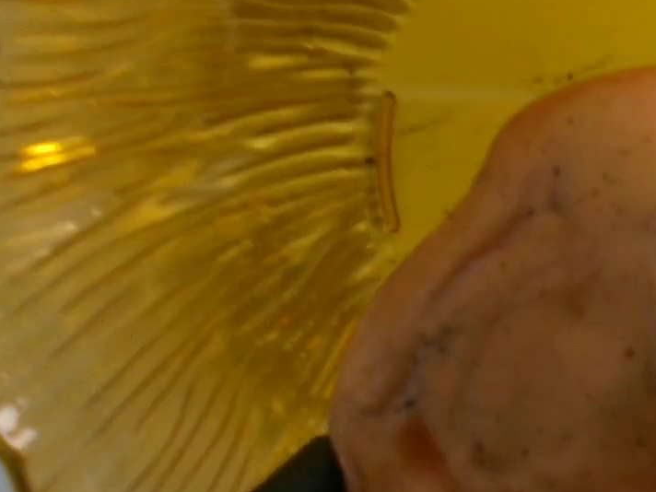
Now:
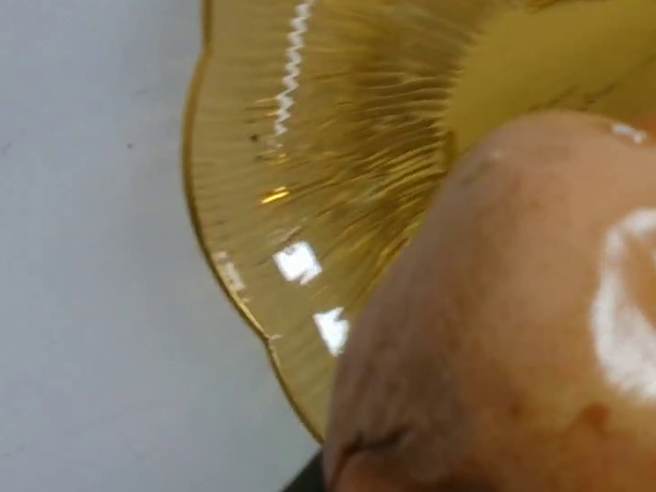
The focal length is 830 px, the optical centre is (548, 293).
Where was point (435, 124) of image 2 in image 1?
[363, 73]
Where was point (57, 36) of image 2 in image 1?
out of view
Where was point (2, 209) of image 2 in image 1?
out of view
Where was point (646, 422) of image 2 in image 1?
moved
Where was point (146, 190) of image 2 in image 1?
out of view
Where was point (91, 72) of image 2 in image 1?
out of view
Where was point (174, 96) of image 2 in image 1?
out of view
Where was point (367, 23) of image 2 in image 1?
out of view
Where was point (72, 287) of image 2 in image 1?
out of view
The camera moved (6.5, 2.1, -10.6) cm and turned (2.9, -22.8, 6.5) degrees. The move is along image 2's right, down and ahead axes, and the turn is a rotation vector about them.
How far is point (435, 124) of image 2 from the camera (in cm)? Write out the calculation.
In image 1: (363, 73)
Lens distortion: small
Corrected for the turn = (363, 73) rotated by (-2.9, 22.8, -6.5) degrees = (676, 123)
Parallax in x = 676 - 435 = 241 px
Pixels from centre = 676 - 548 = 128 px
Depth = (focal length · move right - pixels from centre · move ahead) / parallax = (830 · 6.5 - 128 · (-10.6)) / 241 = (5395 - (-1356.8)) / 241 = 6751.8 / 241 = 28.0 cm
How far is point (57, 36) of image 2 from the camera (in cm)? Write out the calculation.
In image 1: out of view, so can't triangulate
Depth ≈ 30.5 cm
